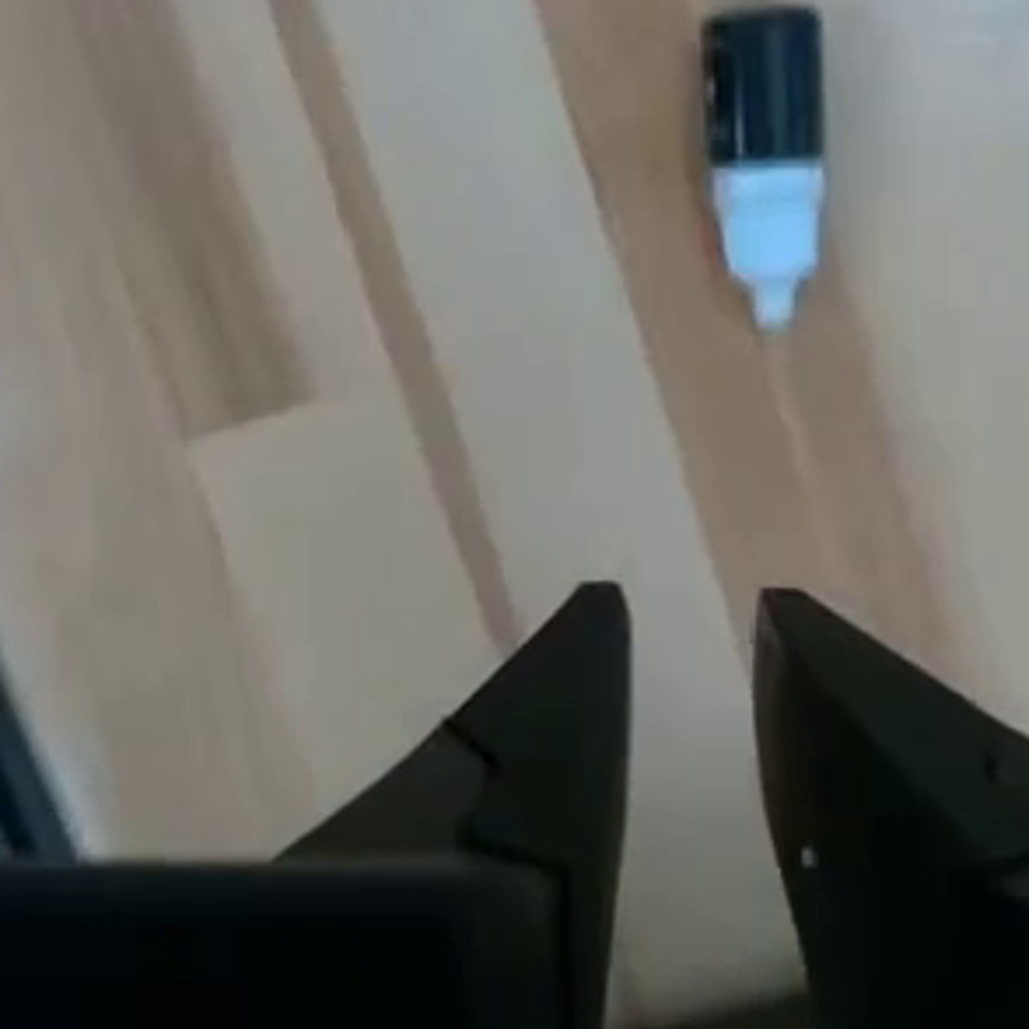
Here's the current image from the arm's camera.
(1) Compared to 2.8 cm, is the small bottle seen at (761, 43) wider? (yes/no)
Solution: No.
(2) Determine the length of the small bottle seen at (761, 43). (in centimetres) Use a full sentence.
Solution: Along its longest axis, the small bottle seen at (761, 43) measures 5.1 cm.
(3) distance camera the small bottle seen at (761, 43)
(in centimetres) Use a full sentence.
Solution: The z-distance from the camera to the small bottle seen at (761, 43) is 17.7 cm.
